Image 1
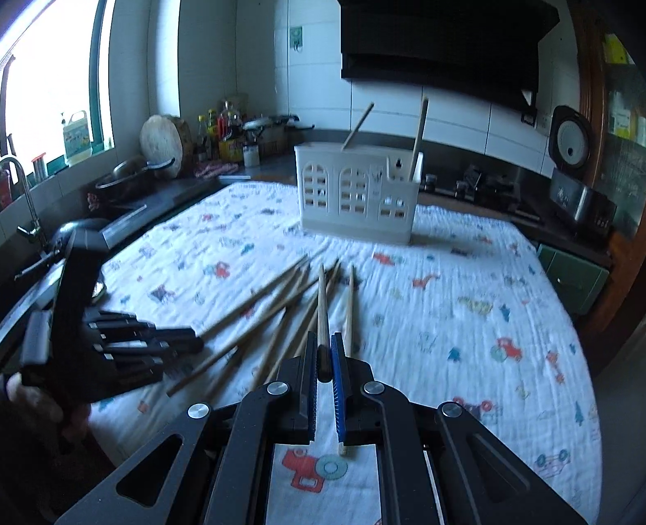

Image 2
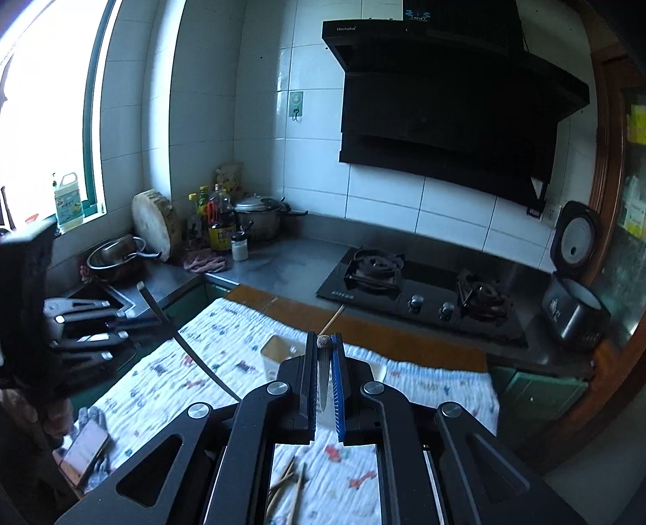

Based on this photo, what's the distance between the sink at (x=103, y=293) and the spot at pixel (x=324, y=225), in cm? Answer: 101.2
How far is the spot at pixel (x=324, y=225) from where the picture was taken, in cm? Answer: 118.8
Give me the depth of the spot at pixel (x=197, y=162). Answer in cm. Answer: 101.7
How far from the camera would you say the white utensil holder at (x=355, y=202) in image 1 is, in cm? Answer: 37.3
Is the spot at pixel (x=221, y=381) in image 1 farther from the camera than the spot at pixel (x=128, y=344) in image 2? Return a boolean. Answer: True
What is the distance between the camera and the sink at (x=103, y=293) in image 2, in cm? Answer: 68.3
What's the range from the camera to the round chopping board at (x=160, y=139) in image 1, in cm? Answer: 78.6
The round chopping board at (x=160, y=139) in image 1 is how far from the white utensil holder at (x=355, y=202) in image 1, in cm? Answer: 91.6
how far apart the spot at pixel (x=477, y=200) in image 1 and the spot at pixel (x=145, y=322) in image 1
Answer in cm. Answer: 86.9
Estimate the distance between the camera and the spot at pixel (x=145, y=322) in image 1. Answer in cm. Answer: 20.0
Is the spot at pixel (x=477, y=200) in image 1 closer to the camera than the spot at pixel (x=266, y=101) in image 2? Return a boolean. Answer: True
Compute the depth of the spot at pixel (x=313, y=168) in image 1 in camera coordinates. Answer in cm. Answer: 36.7
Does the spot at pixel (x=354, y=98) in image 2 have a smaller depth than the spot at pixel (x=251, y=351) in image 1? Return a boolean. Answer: False
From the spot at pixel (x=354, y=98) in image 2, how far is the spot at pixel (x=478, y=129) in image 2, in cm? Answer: 48.8
